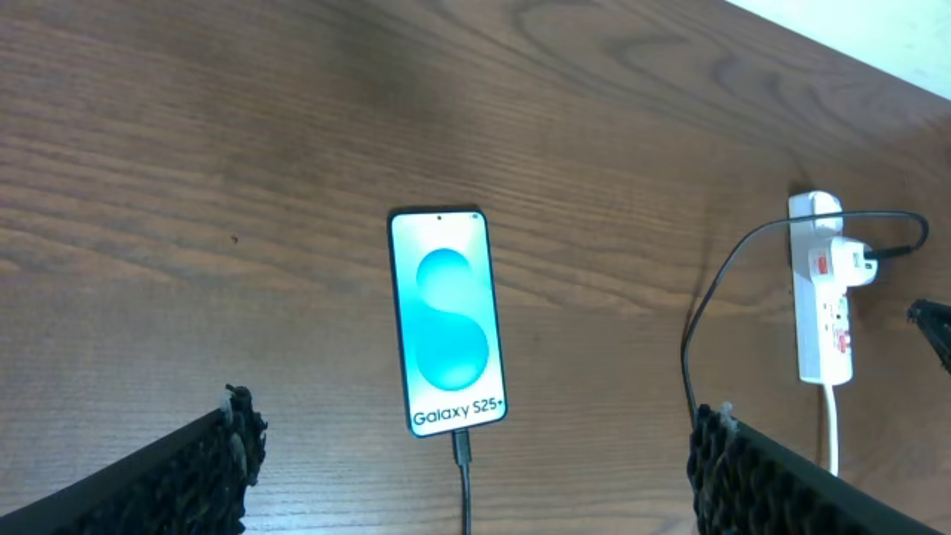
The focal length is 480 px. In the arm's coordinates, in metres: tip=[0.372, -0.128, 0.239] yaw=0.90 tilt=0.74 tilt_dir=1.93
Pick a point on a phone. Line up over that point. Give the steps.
Phone: pixel (440, 259)
Where the gripper would land: (316, 373)
Offset right in the picture ≈ 0.080 m
Offset up in the picture ≈ 0.080 m
Picture right, in the arm's axes = (cos(yaw), sin(yaw)) = (cos(0.90), sin(0.90)) = (0.622, 0.783)
Picture up, in the arm's axes = (-sin(yaw), cos(yaw)) = (-0.783, 0.622)
Move = offset right * picture right + offset up * picture up = 0.080 * (0.622, 0.783) + 0.080 * (-0.783, 0.622) = (-0.013, 0.112) m
Target = tip + move = (0.372, -0.128) + (-0.013, 0.112) = (0.359, -0.016) m
Distance to move = sqrt((-0.013)^2 + 0.112^2) = 0.113 m
Lined up before the move (within 0.02 m)? 0.113 >= 0.02, so no
